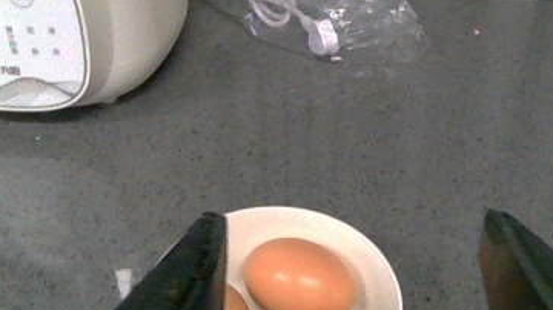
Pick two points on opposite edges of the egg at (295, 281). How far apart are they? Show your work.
Real size ~ 5.3 cm
Edge pixels: (246, 281), (352, 281)
Apparent size = 352 - 246 = 106 px
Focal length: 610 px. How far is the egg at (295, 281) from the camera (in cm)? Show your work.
Distance from the camera = focal length * real size / apparent size = 610 * 5.3 / 106 = 30.5 cm
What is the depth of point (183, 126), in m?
0.474
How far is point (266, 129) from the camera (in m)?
0.471
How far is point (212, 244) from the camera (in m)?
0.089
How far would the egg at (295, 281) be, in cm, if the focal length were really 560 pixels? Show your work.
Distance from the camera = focal length * real size / apparent size = 560 * 5.3 / 106 = 28.0 cm
